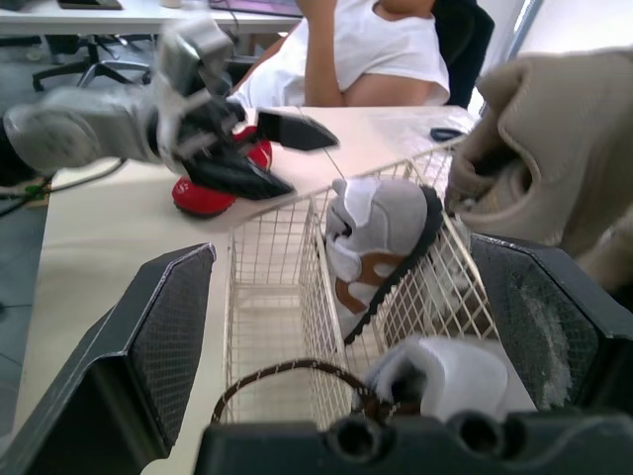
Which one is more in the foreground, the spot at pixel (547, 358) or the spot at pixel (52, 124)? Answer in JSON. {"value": "spot at pixel (547, 358)"}
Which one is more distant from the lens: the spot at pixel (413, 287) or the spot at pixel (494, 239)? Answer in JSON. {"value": "spot at pixel (413, 287)"}
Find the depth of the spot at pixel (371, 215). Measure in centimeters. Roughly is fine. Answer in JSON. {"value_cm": 23}
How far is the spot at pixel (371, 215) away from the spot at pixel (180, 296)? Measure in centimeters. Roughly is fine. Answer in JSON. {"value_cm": 17}
